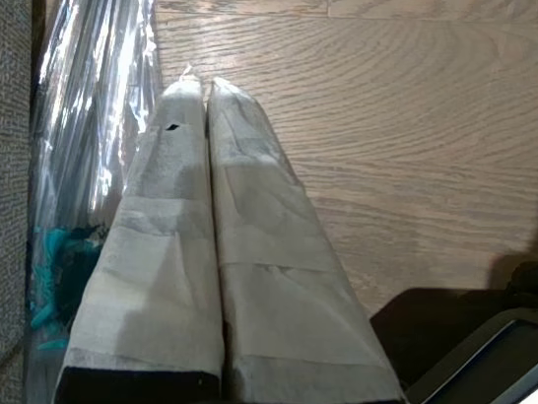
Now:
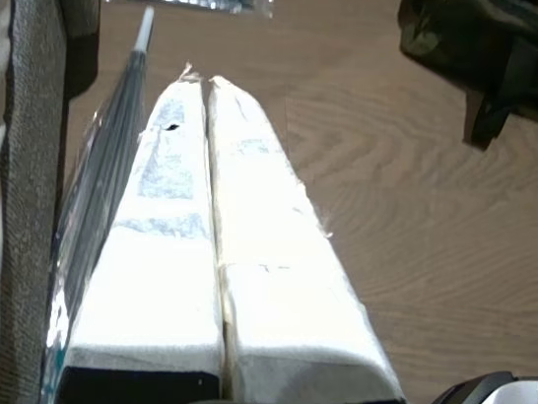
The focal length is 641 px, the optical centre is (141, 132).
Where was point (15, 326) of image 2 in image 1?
out of view
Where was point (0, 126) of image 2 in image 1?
out of view
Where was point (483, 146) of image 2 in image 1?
out of view
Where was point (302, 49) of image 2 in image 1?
out of view
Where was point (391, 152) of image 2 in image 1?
out of view
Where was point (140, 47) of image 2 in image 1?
out of view
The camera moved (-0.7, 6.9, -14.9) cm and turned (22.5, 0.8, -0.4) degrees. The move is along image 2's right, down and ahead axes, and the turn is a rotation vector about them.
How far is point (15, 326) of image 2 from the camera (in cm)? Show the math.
In image 1: out of view, so can't triangulate
Depth by eye ≈ 43.9 cm
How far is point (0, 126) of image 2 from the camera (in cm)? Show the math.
In image 1: out of view, so can't triangulate
Depth by eye ≈ 40.2 cm
